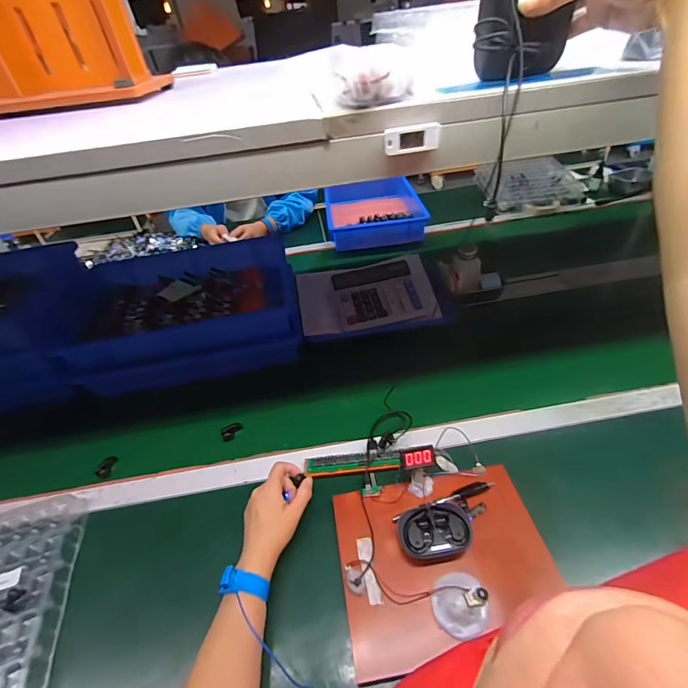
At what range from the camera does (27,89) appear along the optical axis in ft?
1.701

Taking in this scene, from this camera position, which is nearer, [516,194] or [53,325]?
[53,325]

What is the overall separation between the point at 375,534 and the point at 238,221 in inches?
48.69

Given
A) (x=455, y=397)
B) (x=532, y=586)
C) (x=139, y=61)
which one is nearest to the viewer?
(x=532, y=586)

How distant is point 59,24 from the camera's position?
18.94 inches

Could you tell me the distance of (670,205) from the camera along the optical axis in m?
0.260

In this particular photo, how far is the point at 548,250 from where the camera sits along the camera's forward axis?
3.703ft

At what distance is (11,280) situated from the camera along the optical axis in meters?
0.776

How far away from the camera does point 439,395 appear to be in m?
1.064

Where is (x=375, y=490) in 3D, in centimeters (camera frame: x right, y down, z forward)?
(4.5, 20.7, 51.8)

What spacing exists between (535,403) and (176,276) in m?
0.936

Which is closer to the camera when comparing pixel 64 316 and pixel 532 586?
pixel 532 586

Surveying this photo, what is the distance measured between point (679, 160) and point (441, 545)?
42.4cm

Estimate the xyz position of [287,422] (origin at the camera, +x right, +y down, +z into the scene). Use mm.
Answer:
(-154, 214, 1003)

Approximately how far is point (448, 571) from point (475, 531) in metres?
0.062

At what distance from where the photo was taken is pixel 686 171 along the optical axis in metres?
0.248

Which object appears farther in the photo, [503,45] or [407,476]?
[407,476]

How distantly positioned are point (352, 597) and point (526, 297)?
0.762 m

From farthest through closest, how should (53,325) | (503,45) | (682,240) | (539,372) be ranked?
(539,372), (53,325), (503,45), (682,240)

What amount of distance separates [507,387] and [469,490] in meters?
0.562

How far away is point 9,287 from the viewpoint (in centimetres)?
76.2

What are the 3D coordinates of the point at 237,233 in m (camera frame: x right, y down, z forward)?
(-0.325, -0.335, 1.116)

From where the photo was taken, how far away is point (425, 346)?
1.056 meters
